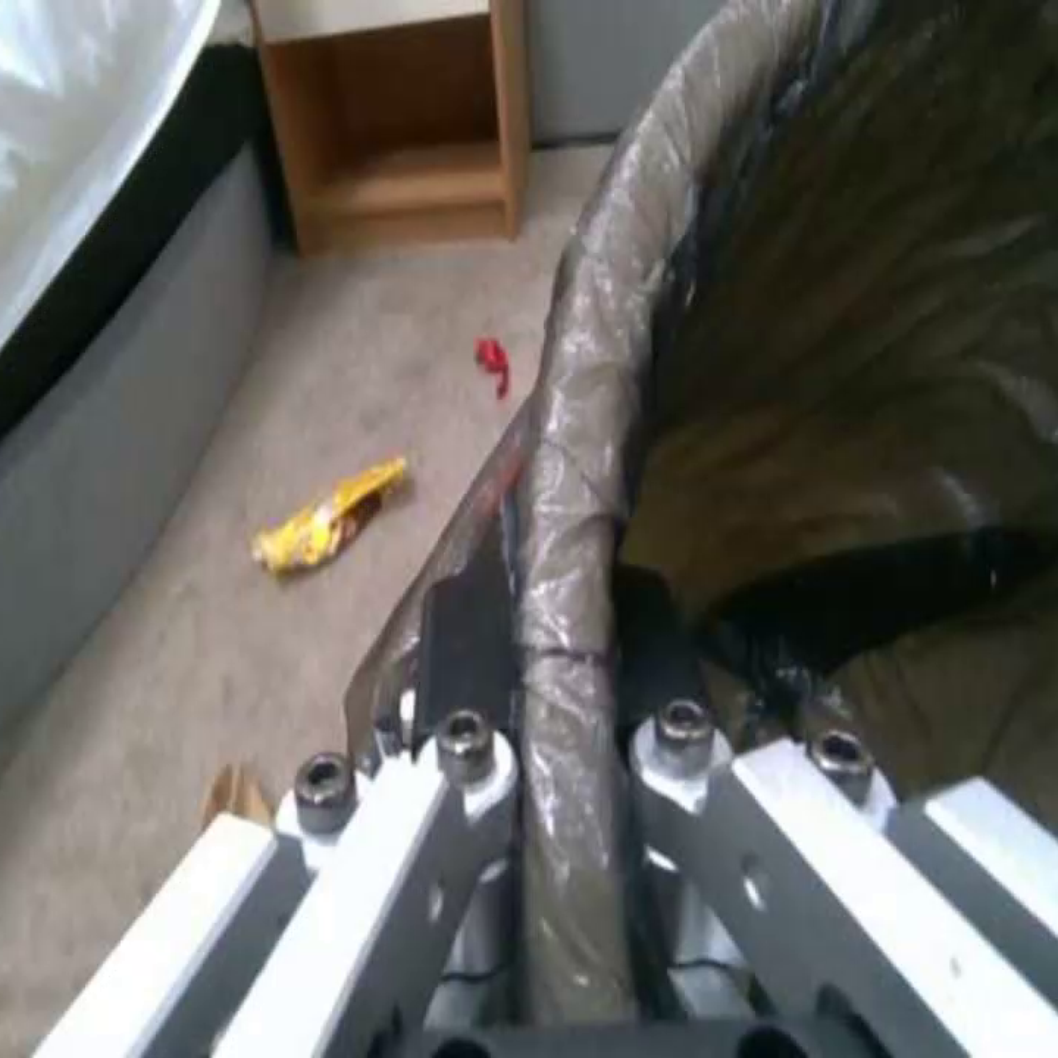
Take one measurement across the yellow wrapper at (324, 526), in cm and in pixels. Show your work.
Physical size: about 18.3 cm
Edges: (263, 566), (405, 474)
Size in the image = sqrt((405 - 263)^2 + (566 - 474)^2) = 169 px
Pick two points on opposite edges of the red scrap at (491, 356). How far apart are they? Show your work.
Physical size: about 7.6 cm
Edges: (480, 338), (509, 387)
Size in the image = sqrt((509 - 480)^2 + (387 - 338)^2) = 57 px
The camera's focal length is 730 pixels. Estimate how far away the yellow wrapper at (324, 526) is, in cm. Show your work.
Depth = focal length * physical size / size in the image = 730 * 18.3 / 169 = 79.0 cm
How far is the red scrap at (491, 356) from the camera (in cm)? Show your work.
Depth = focal length * physical size / size in the image = 730 * 7.6 / 57 = 97.3 cm
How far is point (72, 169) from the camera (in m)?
0.68
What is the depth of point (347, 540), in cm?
82.7
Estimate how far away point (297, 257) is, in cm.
128.5
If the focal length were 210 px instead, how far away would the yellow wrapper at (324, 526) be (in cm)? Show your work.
Depth = focal length * physical size / size in the image = 210 * 18.3 / 169 = 22.7 cm
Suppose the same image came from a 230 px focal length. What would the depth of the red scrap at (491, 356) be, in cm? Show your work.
Depth = focal length * physical size / size in the image = 230 * 7.6 / 57 = 30.7 cm
